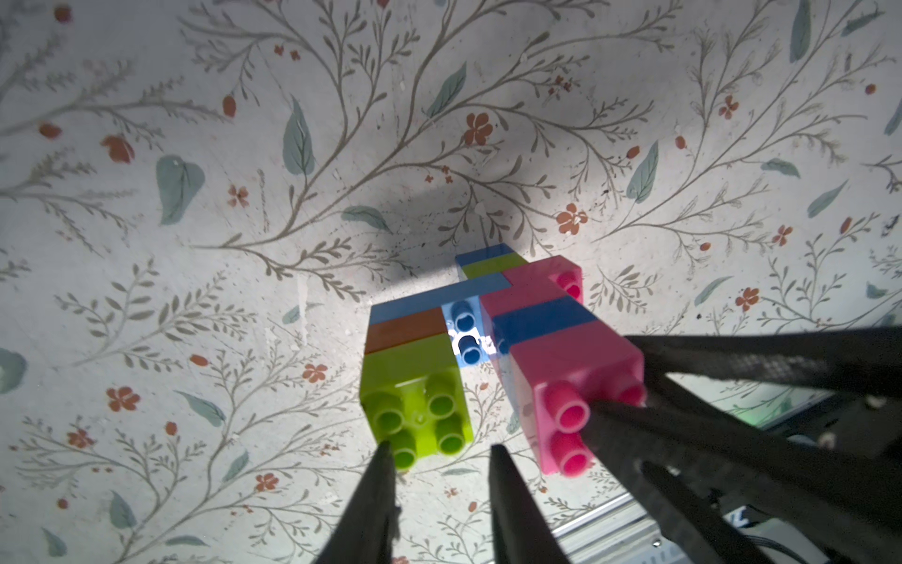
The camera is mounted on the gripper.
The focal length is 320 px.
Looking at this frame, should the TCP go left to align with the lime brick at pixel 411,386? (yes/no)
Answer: yes
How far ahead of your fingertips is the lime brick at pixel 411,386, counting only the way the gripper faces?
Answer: approximately 10 mm
